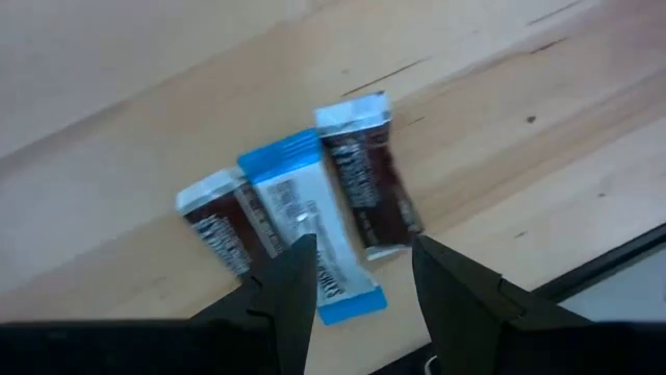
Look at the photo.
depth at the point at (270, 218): 14.1 cm
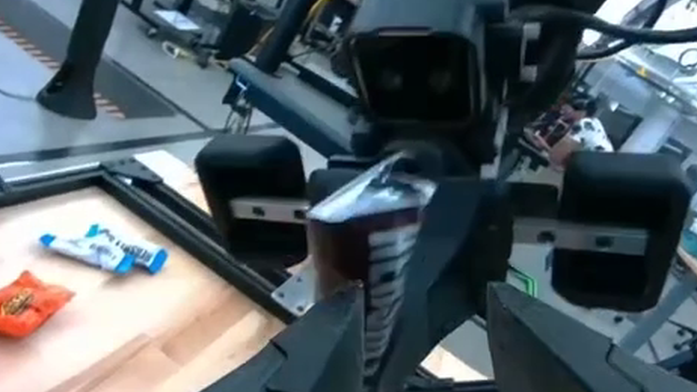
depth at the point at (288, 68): 111.3 cm
